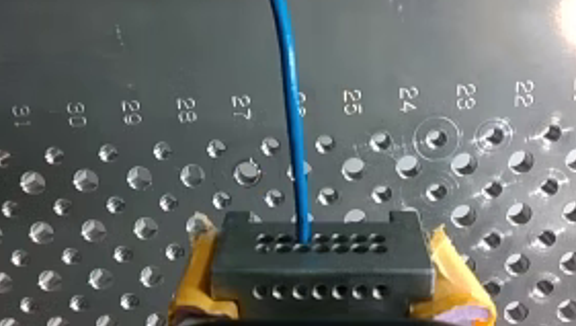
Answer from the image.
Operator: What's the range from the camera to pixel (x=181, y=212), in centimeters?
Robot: Close to 23.6 cm.
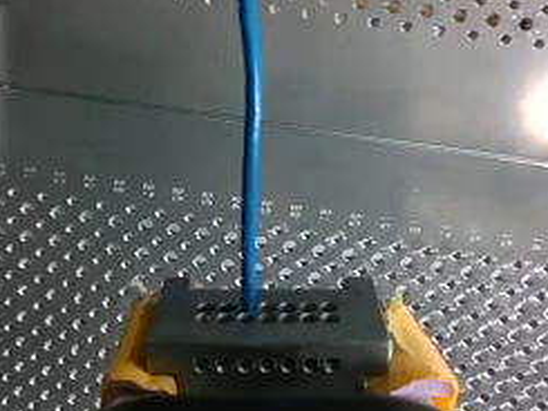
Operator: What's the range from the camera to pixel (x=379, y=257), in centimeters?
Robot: Close to 45.9 cm.
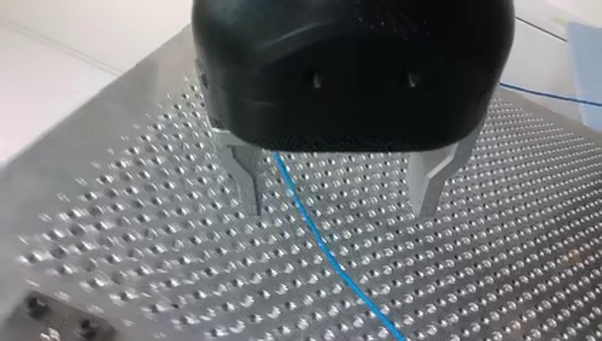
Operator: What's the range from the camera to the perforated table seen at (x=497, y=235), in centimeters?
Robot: Close to 45.3 cm.
